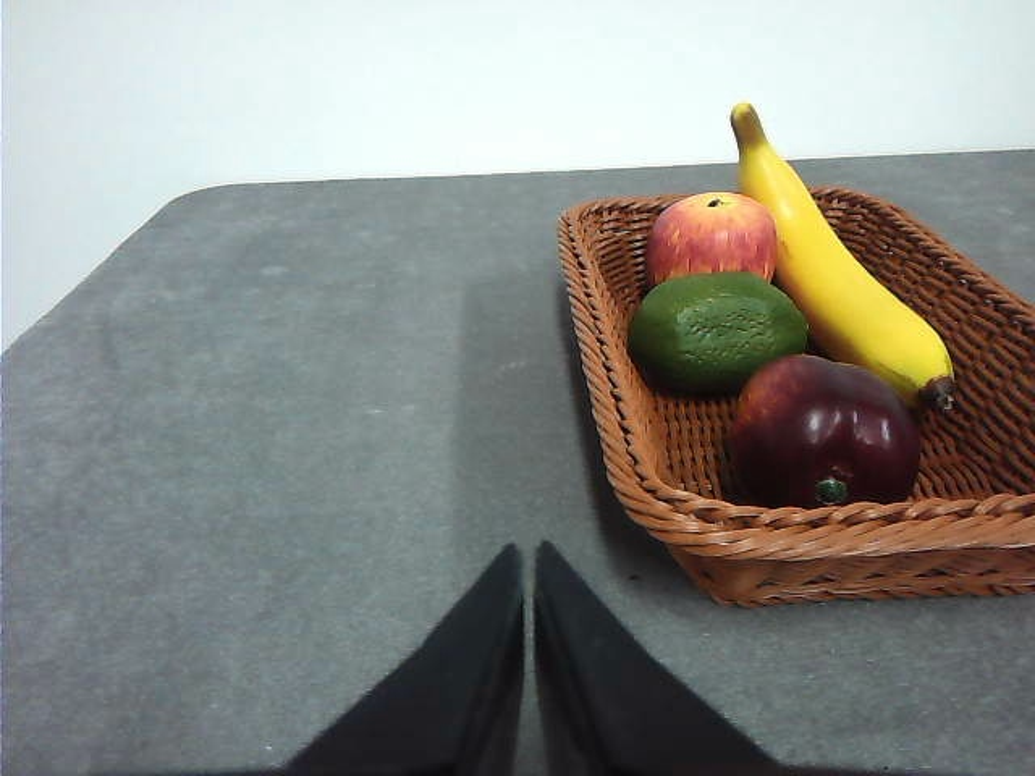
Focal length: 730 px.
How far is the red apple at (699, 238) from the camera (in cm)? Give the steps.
Actual span ≈ 6.4 cm
Edges: (649, 240), (775, 235)
Span in the image = √((775 − 649)² + (240 − 235)²) = 126 px
Depth = focal length × actual span ÷ span in the image = 730 × 6.4 ÷ 126 = 37.1 cm
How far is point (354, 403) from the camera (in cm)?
37.7
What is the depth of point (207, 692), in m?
0.238
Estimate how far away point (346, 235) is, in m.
0.578
